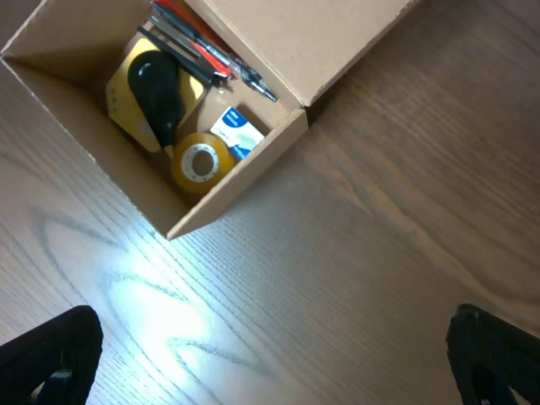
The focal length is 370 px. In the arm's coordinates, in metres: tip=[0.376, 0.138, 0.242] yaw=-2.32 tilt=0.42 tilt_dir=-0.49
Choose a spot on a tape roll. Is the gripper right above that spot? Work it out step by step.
Tape roll: at (203, 161)
Going straight down, the gripper lands at: (301, 232)
Gap right in the picture ≈ -0.090 m
Gap up in the picture ≈ 0.066 m
Picture right, in the arm's axes = (cos(yaw), sin(yaw)) = (cos(-2.32), sin(-2.32)) = (-0.681, -0.732)
Picture up, in the arm's axes = (-sin(yaw), cos(yaw)) = (0.732, -0.681)
Move = gap right · picture right + gap up · picture up = -0.090 · (-0.681, -0.732) + 0.066 · (0.732, -0.681) = (0.110, 0.021) m
New position = tip + move = (0.376, 0.138) + (0.110, 0.021) = (0.486, 0.159) m
Length of the move = √(0.110² + 0.021²) = 0.112 m
Lined up (within 0.02 m)? 0.112 ≥ 0.02, so no
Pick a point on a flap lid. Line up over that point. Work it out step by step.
Flap lid: at (308, 37)
Going straight down, the gripper lands at: (301, 232)
Gap right in the picture ≈ 0.007 m
Gap up in the picture ≈ 0.136 m
Picture right, in the arm's axes = (cos(yaw), sin(yaw)) = (cos(-2.32), sin(-2.32)) = (-0.681, -0.732)
Picture up, in the arm's axes = (-sin(yaw), cos(yaw)) = (0.732, -0.681)
Move = gap right · picture right + gap up · picture up = 0.007 · (-0.681, -0.732) + 0.136 · (0.732, -0.681) = (0.095, -0.098) m
New position = tip + move = (0.376, 0.138) + (0.095, -0.098) = (0.471, 0.040) m
Length of the move = √(0.095² + (-0.098)²) = 0.136 m
Already lined up (within 0.02 m)? 0.136 ≥ 0.02, so no
